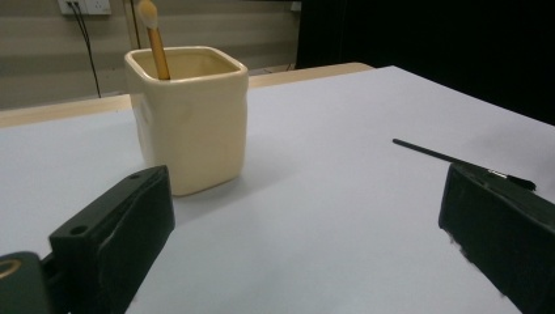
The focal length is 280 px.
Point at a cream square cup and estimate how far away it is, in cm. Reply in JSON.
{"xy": [190, 107], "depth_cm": 20.7}
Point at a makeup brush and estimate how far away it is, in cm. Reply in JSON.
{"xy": [151, 25], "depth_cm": 16.4}
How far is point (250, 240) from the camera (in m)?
0.228
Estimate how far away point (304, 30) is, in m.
1.393
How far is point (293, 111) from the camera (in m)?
0.425
